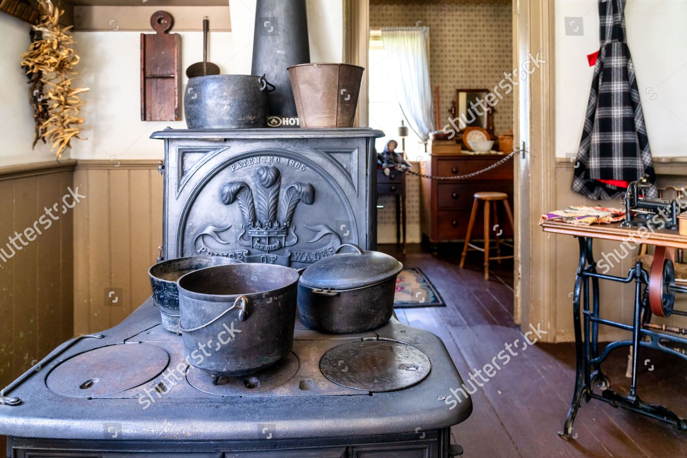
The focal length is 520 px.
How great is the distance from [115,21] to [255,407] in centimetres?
215

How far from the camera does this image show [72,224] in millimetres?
2586

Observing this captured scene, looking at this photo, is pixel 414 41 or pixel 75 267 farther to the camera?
pixel 414 41

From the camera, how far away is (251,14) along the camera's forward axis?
2139 millimetres

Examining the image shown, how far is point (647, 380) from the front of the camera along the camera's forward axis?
2281 millimetres

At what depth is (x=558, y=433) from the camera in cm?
191

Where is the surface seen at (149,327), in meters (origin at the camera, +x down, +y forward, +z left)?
(0.30, 1.57, 0.59)

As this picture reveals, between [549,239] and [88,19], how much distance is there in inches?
99.4

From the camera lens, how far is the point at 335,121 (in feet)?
5.90

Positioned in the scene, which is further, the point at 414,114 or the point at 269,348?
the point at 414,114

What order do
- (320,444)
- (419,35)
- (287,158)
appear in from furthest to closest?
(419,35) > (287,158) > (320,444)

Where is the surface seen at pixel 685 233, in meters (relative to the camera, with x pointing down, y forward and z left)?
(0.01, 1.57, -1.04)

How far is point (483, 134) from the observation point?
5.21 metres

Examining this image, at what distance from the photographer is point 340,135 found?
1771 millimetres

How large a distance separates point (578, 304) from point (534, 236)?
2.95 ft

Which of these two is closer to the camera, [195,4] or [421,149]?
[195,4]

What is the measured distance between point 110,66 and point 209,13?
54 centimetres

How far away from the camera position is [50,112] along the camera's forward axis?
231 centimetres

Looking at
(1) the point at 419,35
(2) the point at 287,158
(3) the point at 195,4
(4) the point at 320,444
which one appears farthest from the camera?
(1) the point at 419,35

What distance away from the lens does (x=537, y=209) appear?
2709 millimetres

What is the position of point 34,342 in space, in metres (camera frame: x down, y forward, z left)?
(0.49, 2.25, 1.34)

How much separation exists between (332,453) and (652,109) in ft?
7.94

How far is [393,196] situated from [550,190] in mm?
2874
